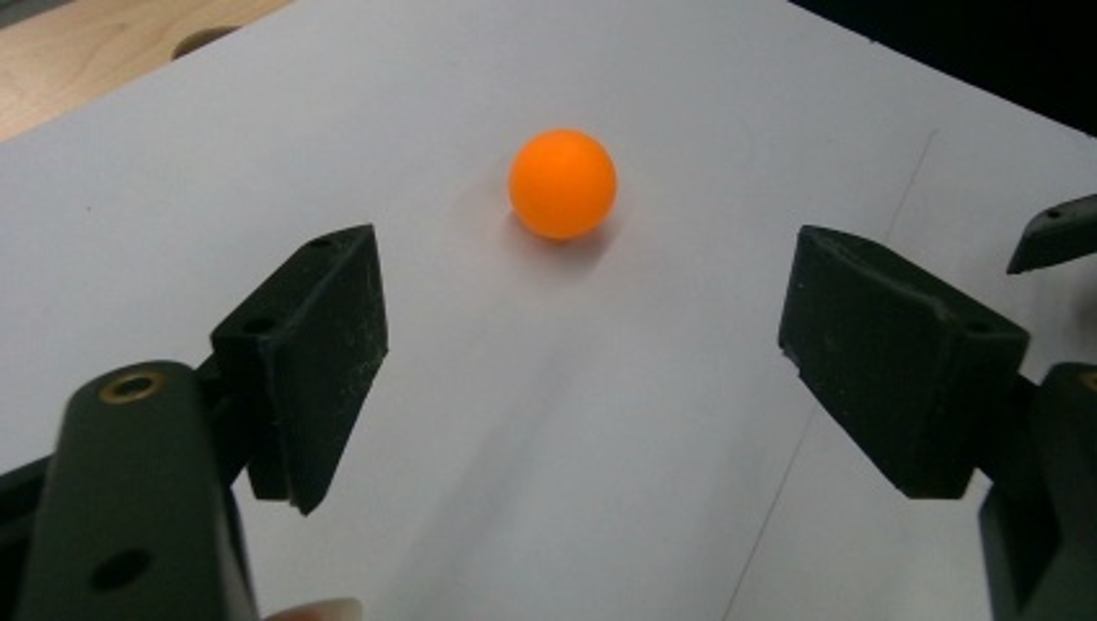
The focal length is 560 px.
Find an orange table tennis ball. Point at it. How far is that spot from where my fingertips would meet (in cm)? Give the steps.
Where the fingertips would meet: pixel (572, 286), depth ≈ 10.8 cm
Orange table tennis ball: pixel (562, 172), depth ≈ 19.2 cm
Forward = object depth - fingertip depth = 19.2 - 10.8 = 8.4 cm
Right of the fingertips ≈ 0.0 cm
Down from the fingertips ≈ -4.3 cm
Straight-line distance = √(forward² + right² + down²) = √(8.4² + 0.0² + (-4.3)²) = 9.4 cm
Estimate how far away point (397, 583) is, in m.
0.150
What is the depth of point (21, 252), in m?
0.188
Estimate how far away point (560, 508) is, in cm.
16.7
